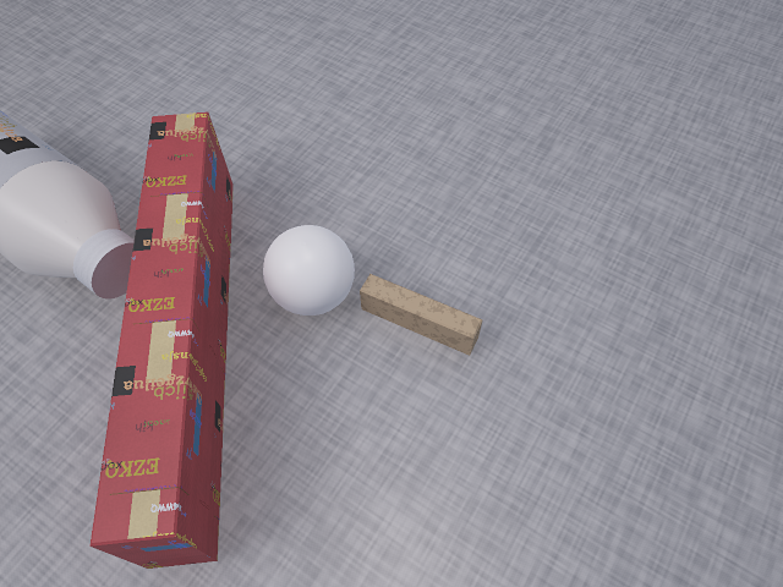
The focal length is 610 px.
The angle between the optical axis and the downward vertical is 31 deg.
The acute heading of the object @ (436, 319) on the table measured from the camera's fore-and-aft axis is 63 deg.
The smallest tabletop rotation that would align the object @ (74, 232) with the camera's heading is 52 deg.
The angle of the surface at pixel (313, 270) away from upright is 54 deg.
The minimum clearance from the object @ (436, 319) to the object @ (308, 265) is 4 mm.
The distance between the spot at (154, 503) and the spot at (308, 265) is 113 mm.
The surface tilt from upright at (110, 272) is 0 deg.
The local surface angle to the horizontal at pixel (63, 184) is 36 deg.
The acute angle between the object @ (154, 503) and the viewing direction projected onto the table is 5 deg.
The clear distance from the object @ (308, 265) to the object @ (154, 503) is 21 mm.
